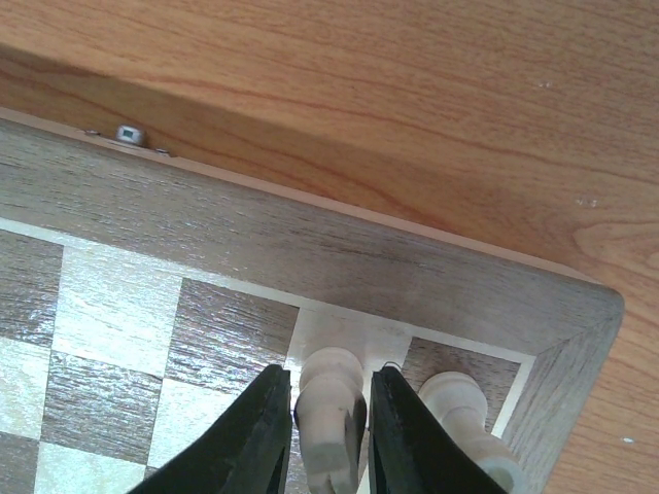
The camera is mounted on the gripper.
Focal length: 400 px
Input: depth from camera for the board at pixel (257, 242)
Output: 3.9 in
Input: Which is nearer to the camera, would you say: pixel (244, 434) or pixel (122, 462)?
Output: pixel (244, 434)
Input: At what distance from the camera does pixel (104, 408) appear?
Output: 4.4 in
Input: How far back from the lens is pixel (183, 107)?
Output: 4.5 in
